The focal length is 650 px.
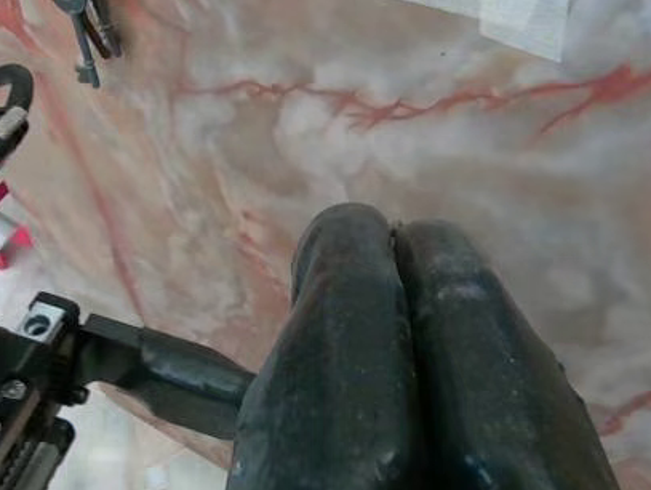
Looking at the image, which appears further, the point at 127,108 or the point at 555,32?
the point at 127,108

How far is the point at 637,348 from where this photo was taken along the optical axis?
0.993ft

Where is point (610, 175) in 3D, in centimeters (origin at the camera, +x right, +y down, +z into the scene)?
(11.3, -2.8, 25.0)

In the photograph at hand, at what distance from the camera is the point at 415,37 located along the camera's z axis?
0.847ft

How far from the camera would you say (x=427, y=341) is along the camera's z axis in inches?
2.63

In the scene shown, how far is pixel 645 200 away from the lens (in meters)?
0.250

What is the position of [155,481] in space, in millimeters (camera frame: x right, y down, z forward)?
(-255, 351, 988)

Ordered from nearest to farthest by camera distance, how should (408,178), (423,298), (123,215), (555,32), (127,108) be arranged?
1. (423,298)
2. (555,32)
3. (408,178)
4. (127,108)
5. (123,215)

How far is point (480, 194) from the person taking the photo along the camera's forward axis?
293mm

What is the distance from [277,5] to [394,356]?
0.840 feet

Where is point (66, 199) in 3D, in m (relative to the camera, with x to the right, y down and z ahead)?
(-0.216, -0.039, 0.536)

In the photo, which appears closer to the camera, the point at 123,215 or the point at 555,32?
the point at 555,32

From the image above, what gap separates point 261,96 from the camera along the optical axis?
0.331 m

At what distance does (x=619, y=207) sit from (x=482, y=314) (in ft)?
0.716

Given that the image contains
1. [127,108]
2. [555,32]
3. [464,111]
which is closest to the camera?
[555,32]

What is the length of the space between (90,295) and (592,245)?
1.615 feet

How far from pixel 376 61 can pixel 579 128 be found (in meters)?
0.091

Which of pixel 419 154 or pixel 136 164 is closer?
pixel 419 154

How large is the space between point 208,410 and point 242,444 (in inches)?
5.68

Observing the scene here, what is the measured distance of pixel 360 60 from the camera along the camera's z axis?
0.922ft

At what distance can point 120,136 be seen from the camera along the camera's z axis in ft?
1.406

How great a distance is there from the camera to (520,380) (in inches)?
2.42

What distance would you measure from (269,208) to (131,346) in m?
0.200
